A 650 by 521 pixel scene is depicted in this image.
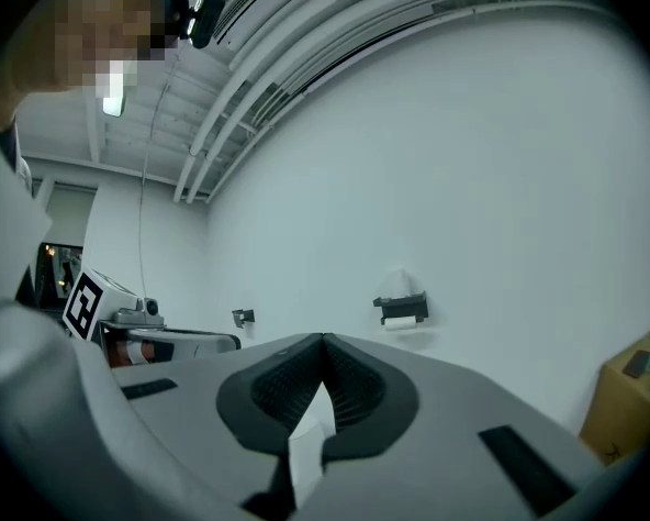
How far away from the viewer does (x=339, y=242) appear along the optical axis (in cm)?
79.3

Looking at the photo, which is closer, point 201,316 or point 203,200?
point 201,316

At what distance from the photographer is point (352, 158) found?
0.762 meters

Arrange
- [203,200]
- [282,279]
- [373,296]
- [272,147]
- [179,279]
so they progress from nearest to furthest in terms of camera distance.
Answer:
[373,296] < [282,279] < [272,147] < [179,279] < [203,200]

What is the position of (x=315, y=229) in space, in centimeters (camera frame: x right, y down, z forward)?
(-5.1, -16.9, 88.5)

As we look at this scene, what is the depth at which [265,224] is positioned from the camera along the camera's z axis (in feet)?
3.896

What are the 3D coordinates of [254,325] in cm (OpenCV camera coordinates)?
(-56.8, 53.0, 124.1)

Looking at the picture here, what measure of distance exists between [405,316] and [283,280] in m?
0.722

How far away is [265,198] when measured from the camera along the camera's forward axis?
1.213 metres

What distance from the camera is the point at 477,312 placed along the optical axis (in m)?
0.447

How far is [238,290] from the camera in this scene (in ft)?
4.626

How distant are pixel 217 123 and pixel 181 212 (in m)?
1.366

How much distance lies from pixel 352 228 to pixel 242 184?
1.398 meters

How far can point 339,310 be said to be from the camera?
77.6 cm

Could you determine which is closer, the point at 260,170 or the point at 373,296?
the point at 373,296

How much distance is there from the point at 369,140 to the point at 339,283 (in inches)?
29.11

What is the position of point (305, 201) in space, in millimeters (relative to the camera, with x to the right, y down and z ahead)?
(-115, -348, 942)

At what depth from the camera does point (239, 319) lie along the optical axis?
118.7 centimetres

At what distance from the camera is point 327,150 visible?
2.833 ft

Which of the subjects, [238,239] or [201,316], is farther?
[201,316]

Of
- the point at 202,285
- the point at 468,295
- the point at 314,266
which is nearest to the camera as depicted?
the point at 468,295

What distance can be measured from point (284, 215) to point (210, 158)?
1.226 m

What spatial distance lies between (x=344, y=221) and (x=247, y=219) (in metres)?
0.983
